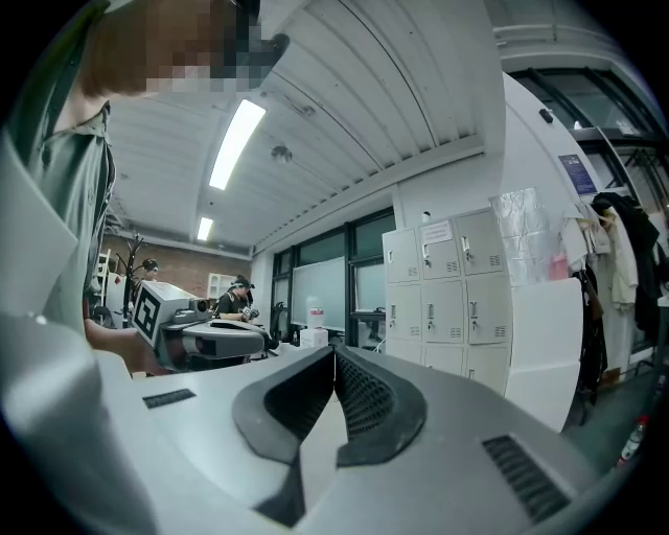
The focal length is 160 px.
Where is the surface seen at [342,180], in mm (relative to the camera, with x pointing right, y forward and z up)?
(97, 2082, 1244)

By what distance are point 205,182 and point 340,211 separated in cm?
214.1

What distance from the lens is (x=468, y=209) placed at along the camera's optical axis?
1.217 metres

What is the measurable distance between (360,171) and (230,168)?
5.129 feet

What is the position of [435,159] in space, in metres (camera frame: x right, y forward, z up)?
(1.109, 1.380, 1.203)

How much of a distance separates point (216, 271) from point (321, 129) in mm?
4401

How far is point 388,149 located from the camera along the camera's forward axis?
5.042 feet

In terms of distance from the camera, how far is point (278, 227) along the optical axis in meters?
3.488

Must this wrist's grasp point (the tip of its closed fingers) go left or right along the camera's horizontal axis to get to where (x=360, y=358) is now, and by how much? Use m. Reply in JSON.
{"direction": "right", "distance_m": 0.022}

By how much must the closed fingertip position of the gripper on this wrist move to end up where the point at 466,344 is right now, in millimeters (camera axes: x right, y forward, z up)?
(855, 680, -445)

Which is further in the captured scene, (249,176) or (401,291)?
(249,176)

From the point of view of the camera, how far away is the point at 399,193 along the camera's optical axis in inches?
69.85

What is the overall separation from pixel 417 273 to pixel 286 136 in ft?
6.007

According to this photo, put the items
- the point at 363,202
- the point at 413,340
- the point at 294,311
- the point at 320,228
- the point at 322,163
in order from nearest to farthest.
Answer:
1. the point at 413,340
2. the point at 322,163
3. the point at 363,202
4. the point at 320,228
5. the point at 294,311

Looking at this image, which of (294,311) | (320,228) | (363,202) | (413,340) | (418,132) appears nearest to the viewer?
(413,340)

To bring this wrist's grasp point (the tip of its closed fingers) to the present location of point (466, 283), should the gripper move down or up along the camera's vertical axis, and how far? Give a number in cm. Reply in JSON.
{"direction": "down", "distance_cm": 5.4}

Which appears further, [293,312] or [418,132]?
[293,312]

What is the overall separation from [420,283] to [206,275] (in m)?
4.946

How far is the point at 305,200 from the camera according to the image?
253.6 centimetres

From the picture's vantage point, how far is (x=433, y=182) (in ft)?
4.911

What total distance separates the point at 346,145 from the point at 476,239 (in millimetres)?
1576

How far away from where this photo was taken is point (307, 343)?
79.96 inches

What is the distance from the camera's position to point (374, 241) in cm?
240.4

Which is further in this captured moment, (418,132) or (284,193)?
(284,193)

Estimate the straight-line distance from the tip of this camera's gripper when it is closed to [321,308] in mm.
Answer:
2186

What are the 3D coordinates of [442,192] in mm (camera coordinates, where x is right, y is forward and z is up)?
(1152, 1415, 803)

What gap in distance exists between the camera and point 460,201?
127.8 centimetres
